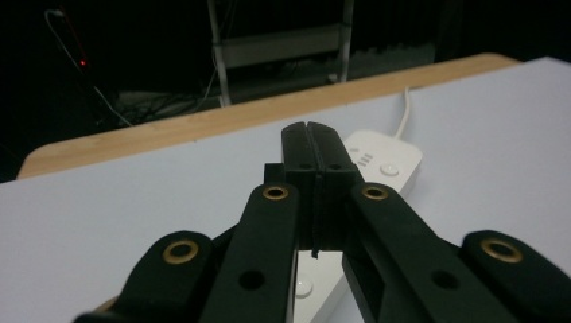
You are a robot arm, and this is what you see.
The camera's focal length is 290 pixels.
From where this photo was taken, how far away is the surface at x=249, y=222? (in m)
About 0.066 meters.
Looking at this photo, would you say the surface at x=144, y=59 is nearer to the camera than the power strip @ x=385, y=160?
No.
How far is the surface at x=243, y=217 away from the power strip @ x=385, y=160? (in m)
About 0.213 meters apart.
